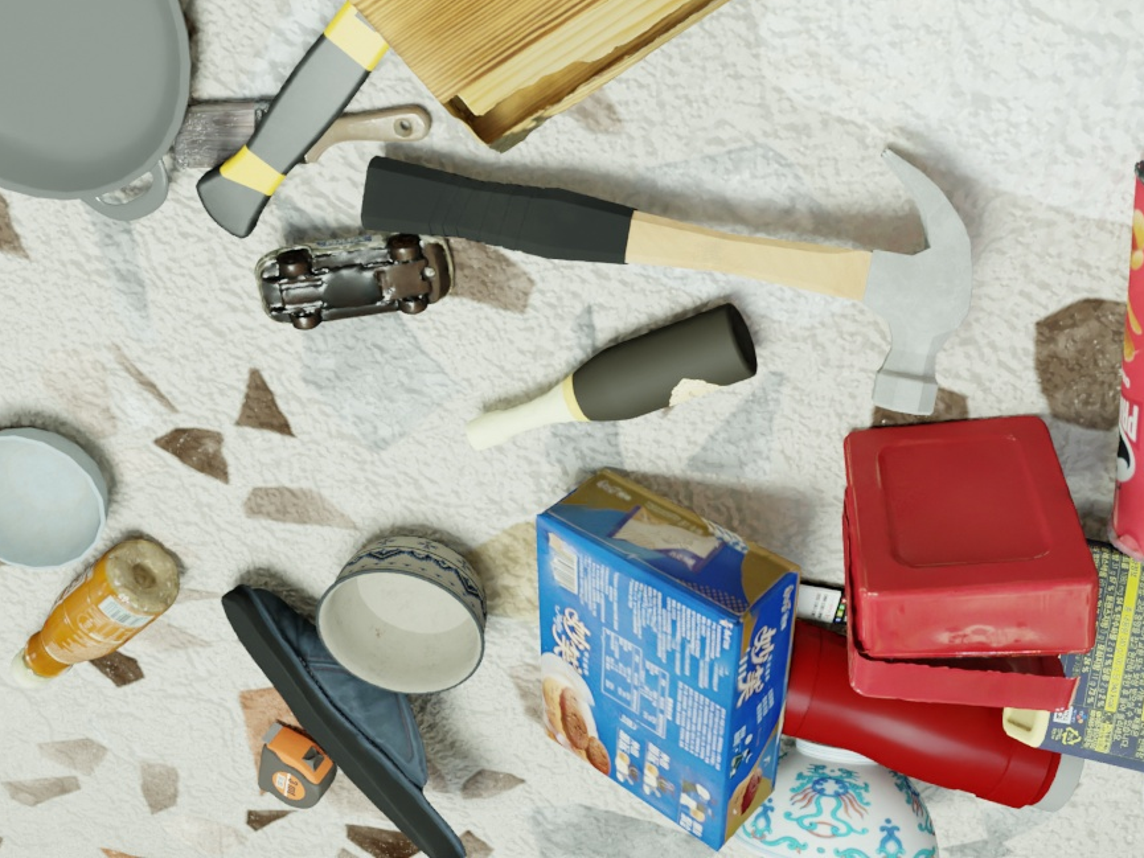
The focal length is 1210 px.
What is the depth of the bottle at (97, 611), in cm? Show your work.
Opposite edges: (18, 679), (171, 553)
Actual size across the line of sight ≈ 14.5 cm
Apparent size = √((171 - 18)² + (679 - 553)²) = 198 px
Depth = focal length · actual size / apparent size = 1210 · 14.5 / 198 = 88.6 cm
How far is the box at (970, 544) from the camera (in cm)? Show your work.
Opposite edges: (973, 418), (973, 706)
Actual size across the line of sight ≈ 16.4 cm
Apparent size = 706 - 418 = 288 px
Depth = focal length · actual size / apparent size = 1210 · 16.4 / 288 = 68.9 cm
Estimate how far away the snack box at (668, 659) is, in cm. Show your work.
Opposite edges: (601, 472), (719, 847)
Actual size across the line of sight ≈ 25.3 cm
Apparent size = √((719 - 601)² + (847 - 472)²) = 393 px
Depth = focal length · actual size / apparent size = 1210 · 25.3 / 393 = 77.9 cm
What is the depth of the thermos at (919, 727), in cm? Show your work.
Opposite edges: (789, 675), (1059, 767)
Actual size across the line of sight ≈ 19.0 cm
Apparent size = √((1059 - 789)² + (767 - 675)²) = 285 px
Depth = focal length · actual size / apparent size = 1210 · 19.0 / 285 = 80.7 cm
